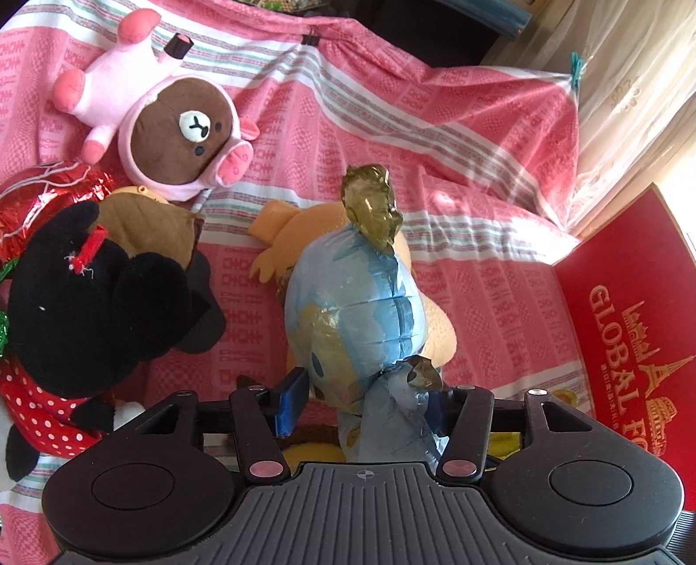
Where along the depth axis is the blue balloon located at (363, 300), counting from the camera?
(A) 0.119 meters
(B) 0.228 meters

A

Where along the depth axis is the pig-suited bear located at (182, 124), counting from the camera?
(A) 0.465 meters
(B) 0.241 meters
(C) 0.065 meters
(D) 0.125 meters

B

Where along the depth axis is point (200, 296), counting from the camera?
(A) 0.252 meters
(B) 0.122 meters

A

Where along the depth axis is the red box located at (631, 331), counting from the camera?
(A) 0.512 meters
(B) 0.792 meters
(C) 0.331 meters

C

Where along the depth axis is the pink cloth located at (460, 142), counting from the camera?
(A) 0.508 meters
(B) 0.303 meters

A

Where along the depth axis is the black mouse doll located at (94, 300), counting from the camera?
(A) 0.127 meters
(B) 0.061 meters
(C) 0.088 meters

A

